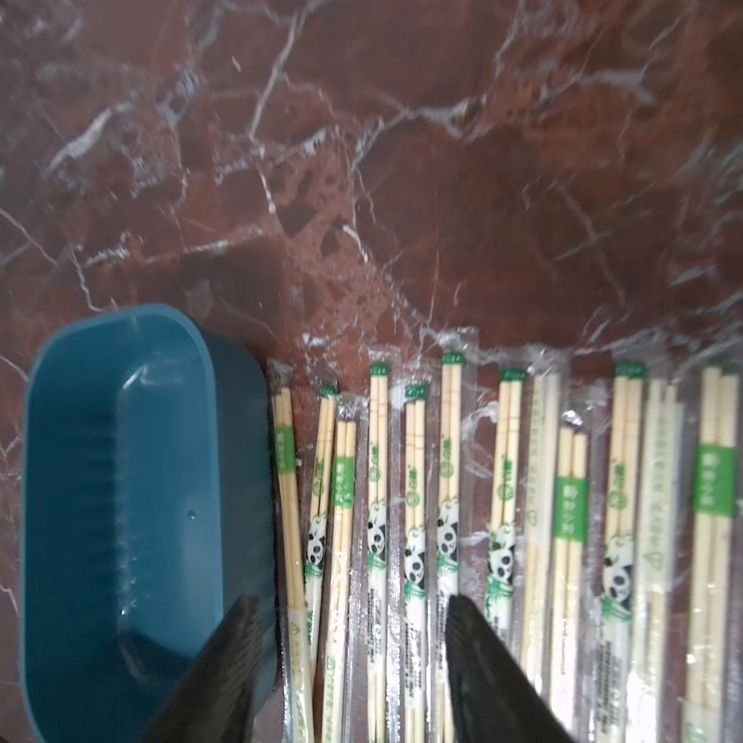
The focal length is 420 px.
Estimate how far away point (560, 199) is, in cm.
20.9
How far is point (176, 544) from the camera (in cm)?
29.6
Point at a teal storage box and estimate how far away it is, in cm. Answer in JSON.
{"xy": [147, 524], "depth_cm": 30.6}
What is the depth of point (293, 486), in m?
0.257
